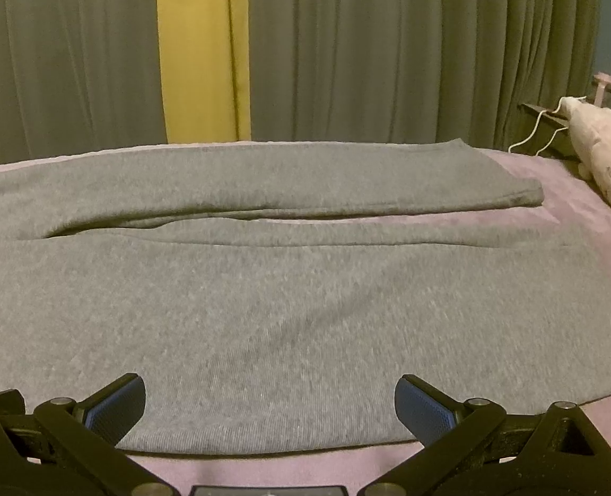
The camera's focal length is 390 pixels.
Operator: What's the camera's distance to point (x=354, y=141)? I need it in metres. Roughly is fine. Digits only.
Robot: 1.31
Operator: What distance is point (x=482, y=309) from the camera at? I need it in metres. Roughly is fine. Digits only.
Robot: 0.29
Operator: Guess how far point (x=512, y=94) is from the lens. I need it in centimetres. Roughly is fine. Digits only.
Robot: 126
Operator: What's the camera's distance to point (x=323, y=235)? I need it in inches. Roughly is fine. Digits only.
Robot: 15
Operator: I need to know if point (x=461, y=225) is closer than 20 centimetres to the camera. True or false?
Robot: false
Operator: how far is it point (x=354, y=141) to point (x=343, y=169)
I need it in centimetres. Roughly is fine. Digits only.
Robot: 83
